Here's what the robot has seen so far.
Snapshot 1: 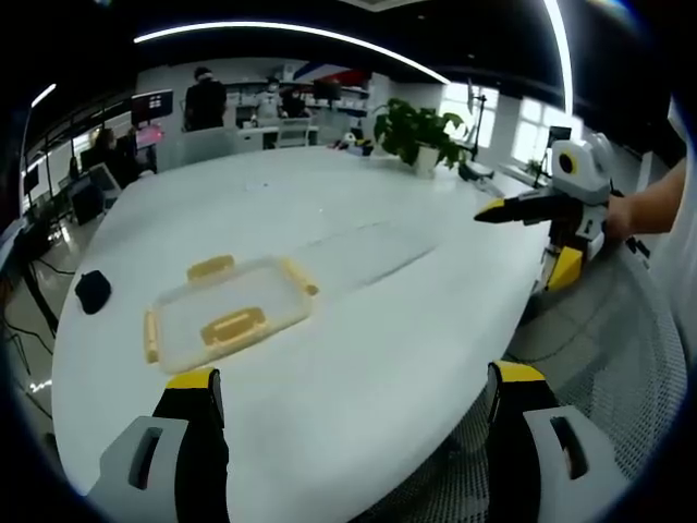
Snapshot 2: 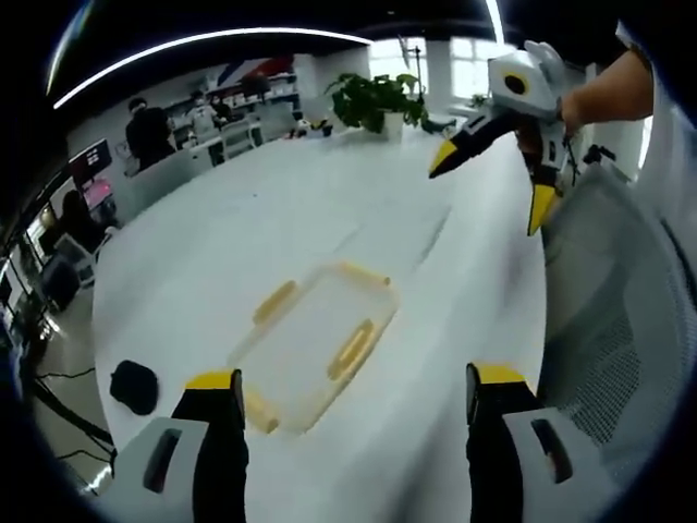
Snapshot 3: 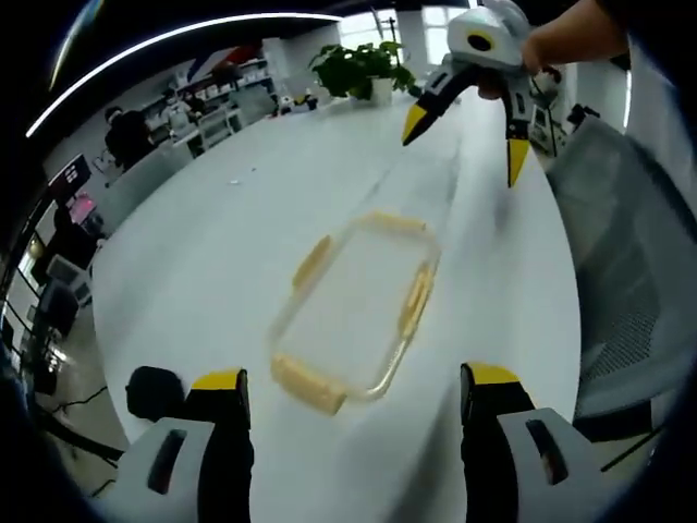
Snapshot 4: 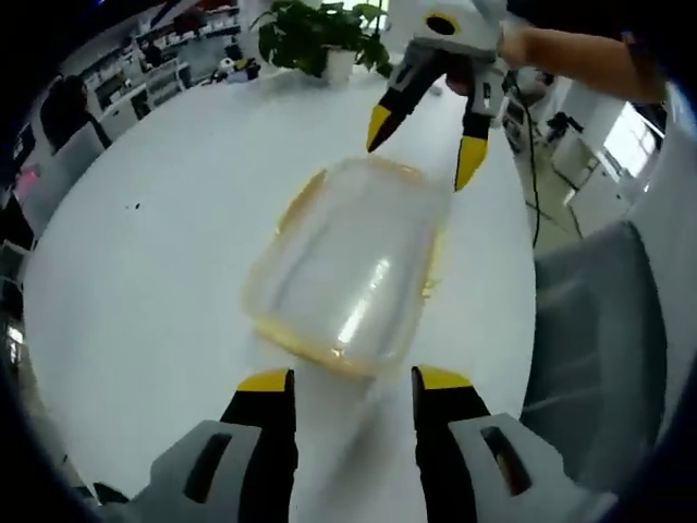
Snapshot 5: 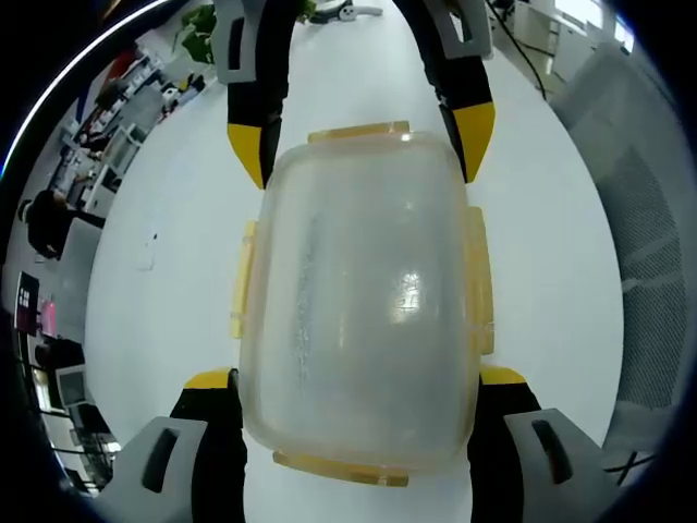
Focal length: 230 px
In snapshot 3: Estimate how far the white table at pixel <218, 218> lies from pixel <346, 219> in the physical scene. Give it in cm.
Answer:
23.5 centimetres
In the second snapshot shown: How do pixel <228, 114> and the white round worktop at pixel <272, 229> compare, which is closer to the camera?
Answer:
The white round worktop at pixel <272, 229>
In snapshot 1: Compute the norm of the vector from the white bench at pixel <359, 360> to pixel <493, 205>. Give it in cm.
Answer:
24.2 centimetres
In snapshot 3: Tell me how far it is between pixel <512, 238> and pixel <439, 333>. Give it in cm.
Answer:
15.3 centimetres
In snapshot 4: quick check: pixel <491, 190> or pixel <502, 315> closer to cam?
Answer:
Pixel <502, 315>
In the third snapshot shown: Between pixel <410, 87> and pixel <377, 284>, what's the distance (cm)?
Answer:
100.6 centimetres
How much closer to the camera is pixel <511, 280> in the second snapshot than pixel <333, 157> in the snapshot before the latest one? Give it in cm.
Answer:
7.2 centimetres
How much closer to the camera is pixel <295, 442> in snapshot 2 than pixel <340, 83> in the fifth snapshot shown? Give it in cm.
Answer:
11.9 centimetres
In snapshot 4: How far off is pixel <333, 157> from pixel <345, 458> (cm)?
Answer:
36.2 centimetres
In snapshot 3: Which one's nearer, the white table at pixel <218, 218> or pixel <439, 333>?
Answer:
Pixel <439, 333>
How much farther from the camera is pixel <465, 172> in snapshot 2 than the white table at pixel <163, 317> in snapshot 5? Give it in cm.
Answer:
30.3 centimetres
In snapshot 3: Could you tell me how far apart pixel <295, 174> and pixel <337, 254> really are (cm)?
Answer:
23.2 centimetres
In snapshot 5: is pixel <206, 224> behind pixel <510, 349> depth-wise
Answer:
Yes
